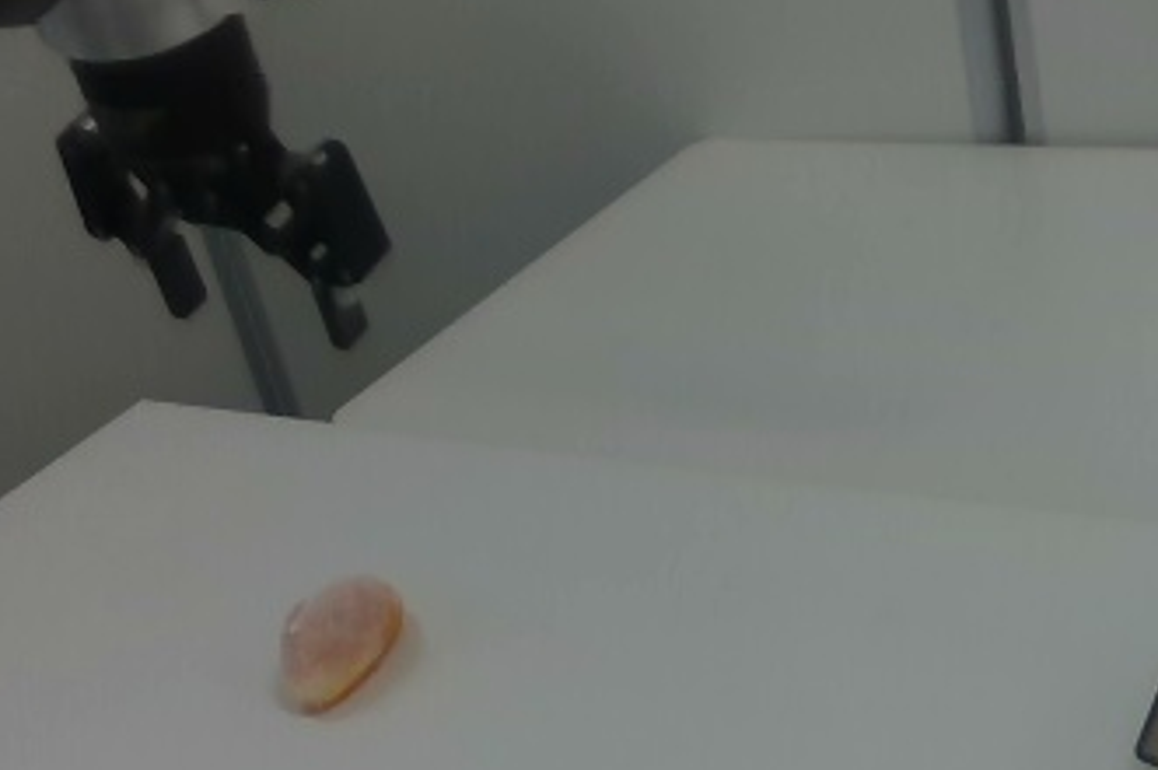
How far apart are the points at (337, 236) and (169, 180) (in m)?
0.08
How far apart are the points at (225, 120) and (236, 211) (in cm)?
4.9
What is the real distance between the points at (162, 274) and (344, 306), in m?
0.10
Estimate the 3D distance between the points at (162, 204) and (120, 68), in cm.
8.2
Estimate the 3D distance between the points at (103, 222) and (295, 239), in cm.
10.8
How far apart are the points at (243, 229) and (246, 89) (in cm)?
6.8
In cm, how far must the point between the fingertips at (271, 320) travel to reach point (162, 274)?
5.4
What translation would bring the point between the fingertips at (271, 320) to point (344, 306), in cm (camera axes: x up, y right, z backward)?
0.1, 4.4, 3.9
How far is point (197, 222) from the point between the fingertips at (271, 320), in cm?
6.6
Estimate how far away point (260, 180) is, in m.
0.94
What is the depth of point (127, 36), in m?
0.87
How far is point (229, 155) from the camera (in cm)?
93.5
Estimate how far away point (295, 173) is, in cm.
92.5
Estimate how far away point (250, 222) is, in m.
0.95
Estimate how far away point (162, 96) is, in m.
0.89
